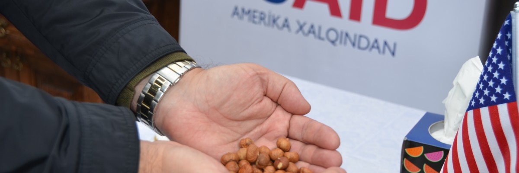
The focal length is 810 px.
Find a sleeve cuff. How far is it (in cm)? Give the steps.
Location: (146, 72)
Edges: (116, 102), (181, 51)
Size in the image = sqrt((181 - 116)^2 + (102 - 51)^2) = 83 px
True size: about 8.7 cm
Distance = focal length * true size / size in the image = 810 * 8.7 / 83 = 84.9 cm
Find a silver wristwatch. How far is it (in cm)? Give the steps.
Location: (159, 90)
Edges: (138, 120), (182, 61)
Size in the image = sqrt((182 - 138)^2 + (120 - 61)^2) = 74 px
True size: about 7.9 cm
Distance = focal length * true size / size in the image = 810 * 7.9 / 74 = 86.5 cm
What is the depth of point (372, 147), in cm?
90.1
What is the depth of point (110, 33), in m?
0.859
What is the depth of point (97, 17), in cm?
87.0
